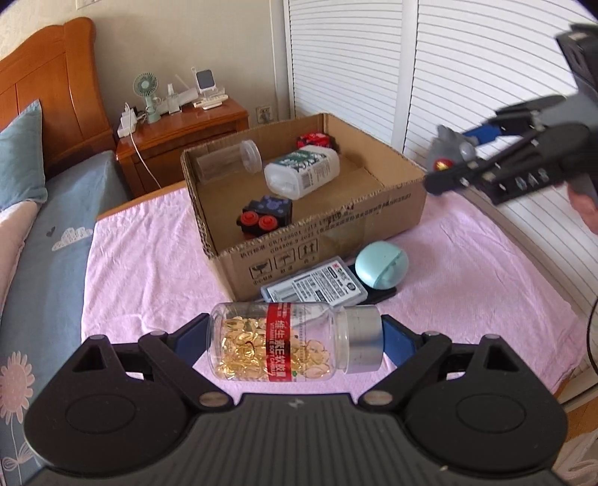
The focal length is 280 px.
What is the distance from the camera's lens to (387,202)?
0.897 feet

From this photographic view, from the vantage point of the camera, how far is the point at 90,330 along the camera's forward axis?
0.256 metres

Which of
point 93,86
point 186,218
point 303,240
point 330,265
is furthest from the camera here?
point 93,86

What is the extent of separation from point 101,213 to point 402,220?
0.691 metres

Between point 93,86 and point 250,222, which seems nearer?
point 250,222

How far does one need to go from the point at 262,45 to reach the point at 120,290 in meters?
1.266

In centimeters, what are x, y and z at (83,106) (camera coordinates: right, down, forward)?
(-78.9, -53.7, 70.2)

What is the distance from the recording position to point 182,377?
6.7cm

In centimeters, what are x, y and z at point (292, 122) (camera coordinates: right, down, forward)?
(-0.6, -21.5, 43.1)

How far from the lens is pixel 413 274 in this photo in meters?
0.291

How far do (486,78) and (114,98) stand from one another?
50.50 inches

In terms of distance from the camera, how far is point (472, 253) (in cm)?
30.4

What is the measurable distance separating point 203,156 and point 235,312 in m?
0.304

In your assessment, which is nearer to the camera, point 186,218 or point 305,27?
point 186,218

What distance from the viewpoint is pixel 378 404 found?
0.057m

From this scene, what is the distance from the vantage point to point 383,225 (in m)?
0.297

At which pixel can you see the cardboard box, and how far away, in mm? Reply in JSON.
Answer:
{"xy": [299, 258], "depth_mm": 269}

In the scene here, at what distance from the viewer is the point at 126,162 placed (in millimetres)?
775
